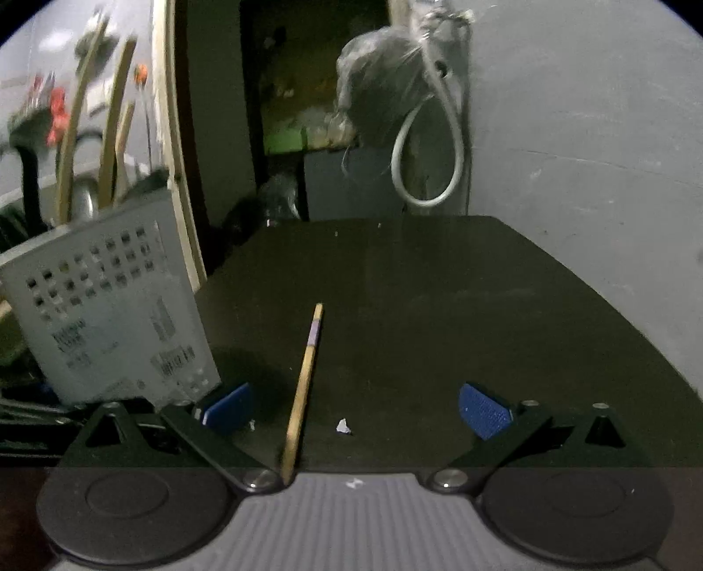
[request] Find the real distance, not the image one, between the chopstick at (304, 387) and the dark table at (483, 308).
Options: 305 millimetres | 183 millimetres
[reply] 183 millimetres
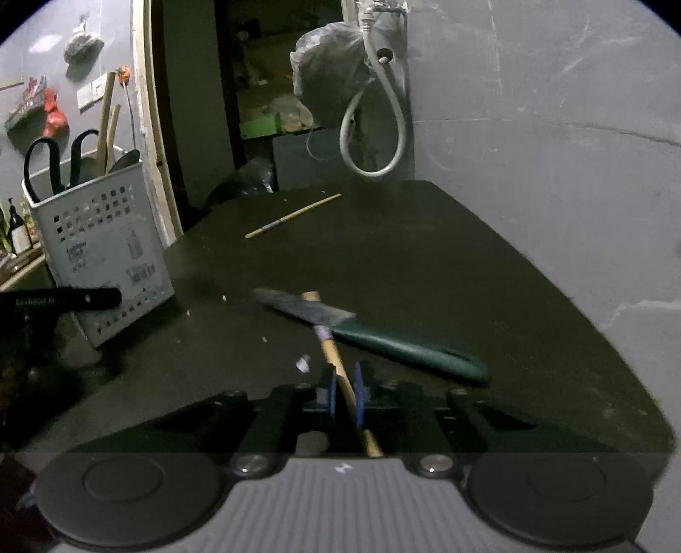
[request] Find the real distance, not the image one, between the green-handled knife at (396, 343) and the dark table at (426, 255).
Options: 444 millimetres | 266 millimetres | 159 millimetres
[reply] 159 millimetres
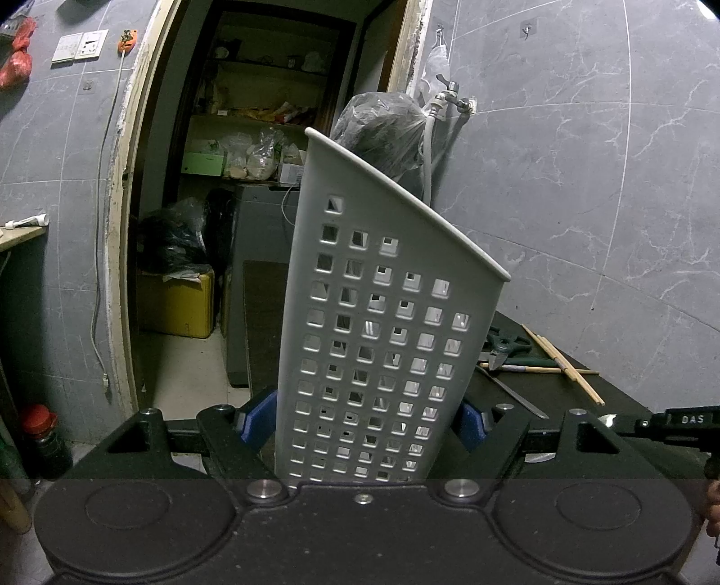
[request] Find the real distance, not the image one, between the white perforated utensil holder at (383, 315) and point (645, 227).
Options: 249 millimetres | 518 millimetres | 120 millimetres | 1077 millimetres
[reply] 518 millimetres
